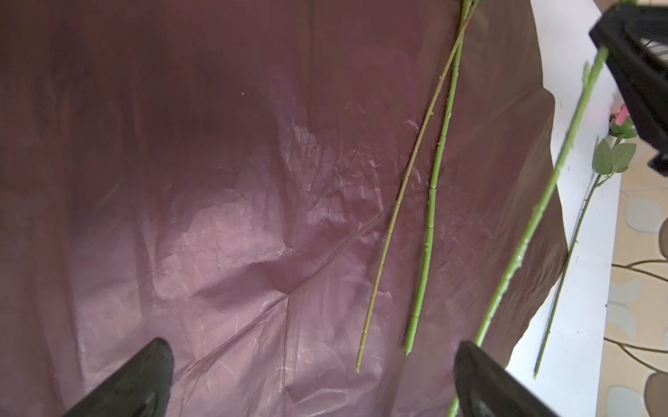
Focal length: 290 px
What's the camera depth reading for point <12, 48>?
11.3 cm

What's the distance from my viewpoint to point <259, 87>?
17.8 cm

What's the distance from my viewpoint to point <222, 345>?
17.6 cm

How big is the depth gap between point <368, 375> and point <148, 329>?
9.5 cm

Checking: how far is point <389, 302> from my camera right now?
25.5 cm

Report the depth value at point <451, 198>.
29.5 cm

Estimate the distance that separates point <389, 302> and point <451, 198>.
11.8 cm

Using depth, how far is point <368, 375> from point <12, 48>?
29.4 cm

